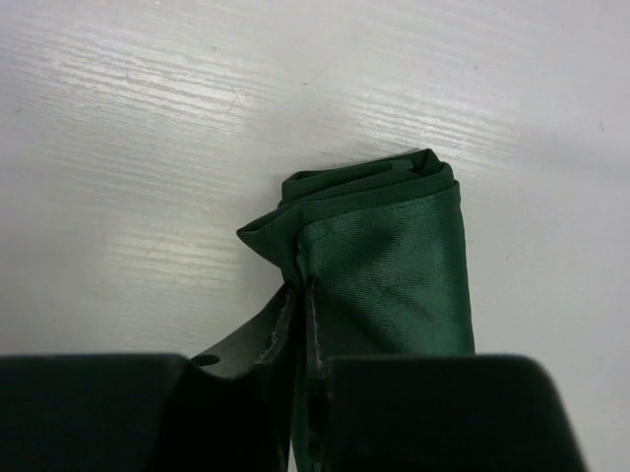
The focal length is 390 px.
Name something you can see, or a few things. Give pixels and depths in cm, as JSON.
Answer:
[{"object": "napkin", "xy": [389, 256], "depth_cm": 14.5}]

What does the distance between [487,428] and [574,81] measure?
18.0cm

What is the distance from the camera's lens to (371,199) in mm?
141

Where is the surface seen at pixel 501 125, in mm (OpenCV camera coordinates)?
(78, -48, 163)

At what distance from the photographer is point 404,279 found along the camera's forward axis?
14.8 cm

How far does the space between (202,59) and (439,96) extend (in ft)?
0.31

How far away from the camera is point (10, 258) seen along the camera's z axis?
159 mm

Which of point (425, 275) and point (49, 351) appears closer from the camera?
point (425, 275)

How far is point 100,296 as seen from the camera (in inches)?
6.56

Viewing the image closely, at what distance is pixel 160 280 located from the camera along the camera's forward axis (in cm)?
16.7

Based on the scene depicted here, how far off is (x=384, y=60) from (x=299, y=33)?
1.35 inches

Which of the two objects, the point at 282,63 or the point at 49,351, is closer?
the point at 282,63

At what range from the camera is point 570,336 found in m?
0.20

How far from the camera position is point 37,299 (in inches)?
6.47

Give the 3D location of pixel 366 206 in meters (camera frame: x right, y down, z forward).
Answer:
(0.018, -0.012, 0.141)

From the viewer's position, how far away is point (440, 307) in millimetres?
153

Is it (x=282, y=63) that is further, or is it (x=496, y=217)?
(x=496, y=217)

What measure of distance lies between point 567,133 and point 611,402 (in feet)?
0.49
